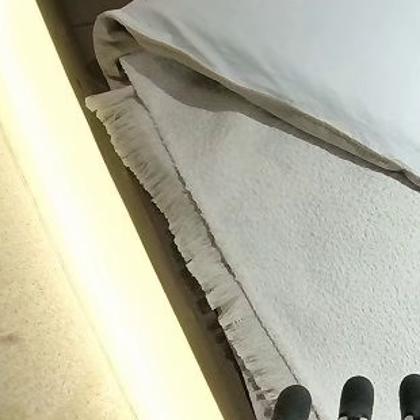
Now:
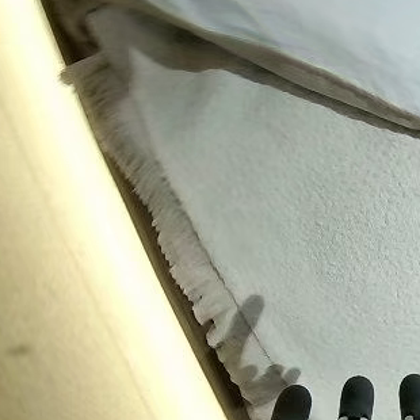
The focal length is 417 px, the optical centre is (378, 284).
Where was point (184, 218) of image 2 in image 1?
[202, 224]
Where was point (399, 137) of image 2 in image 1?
[376, 174]
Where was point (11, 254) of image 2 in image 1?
[3, 250]
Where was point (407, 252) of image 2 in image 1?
[380, 259]
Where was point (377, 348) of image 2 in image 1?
[357, 331]
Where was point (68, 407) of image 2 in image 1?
[53, 394]
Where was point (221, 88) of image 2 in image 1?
[237, 126]
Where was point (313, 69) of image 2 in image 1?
[315, 120]
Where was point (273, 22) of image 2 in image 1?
[287, 83]
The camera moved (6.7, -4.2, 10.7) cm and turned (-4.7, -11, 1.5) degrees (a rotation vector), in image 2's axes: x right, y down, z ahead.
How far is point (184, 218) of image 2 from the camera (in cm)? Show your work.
Match in image 1: (202, 224)
Lens distortion: small
Without the rotation = (202, 224) rotated by (4.7, 11, -1.5) degrees = (287, 197)
Parallax in x = 287 - 184 = 103 px
Pixels from centre = 287 - 378 = -91 px
Depth = (focal length * move right - pixels from centre * move ahead) / parallax = (417 * 6.7 - (-91) * 10.7) / 103 = (2793.9 - (-973.7)) / 103 = 3767.6 / 103 = 36.6 cm
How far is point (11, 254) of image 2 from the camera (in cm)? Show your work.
Match in image 1: (3, 250)
Lens distortion: too large to triangulate
Depth by eye ~ 48.8 cm
